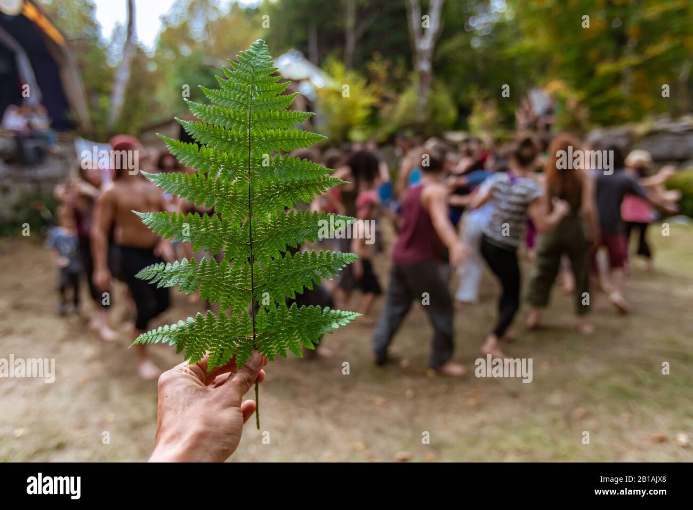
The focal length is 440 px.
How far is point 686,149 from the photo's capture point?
12.0 metres

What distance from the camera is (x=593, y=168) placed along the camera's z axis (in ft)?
19.4

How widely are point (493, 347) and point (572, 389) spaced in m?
0.89

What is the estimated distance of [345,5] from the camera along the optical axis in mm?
23328

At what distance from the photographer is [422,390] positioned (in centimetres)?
433

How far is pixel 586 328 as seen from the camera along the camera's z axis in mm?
5316

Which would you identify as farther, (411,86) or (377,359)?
(411,86)

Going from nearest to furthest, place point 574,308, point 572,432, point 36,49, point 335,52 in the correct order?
point 572,432, point 574,308, point 36,49, point 335,52

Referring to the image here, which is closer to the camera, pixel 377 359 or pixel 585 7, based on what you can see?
pixel 377 359

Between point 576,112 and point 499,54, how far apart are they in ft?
32.8

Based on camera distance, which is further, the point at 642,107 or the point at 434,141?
the point at 642,107

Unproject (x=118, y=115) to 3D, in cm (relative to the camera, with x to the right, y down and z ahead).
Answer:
(-669, -408, 1294)

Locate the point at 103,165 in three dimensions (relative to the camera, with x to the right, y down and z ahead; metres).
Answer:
(-4.04, -1.48, 7.34)

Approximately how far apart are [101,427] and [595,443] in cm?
393

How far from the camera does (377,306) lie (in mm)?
6562

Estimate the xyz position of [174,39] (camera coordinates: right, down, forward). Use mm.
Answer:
(-13500, -16838, 34562)

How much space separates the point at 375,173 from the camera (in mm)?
5246

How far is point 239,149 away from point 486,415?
3717 mm

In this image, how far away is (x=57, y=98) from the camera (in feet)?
44.6

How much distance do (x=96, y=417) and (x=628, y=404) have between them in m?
4.60

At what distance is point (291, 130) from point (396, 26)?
2645cm

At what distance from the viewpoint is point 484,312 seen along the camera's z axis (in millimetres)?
6195

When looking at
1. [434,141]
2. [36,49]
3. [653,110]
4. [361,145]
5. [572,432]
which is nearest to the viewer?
[572,432]
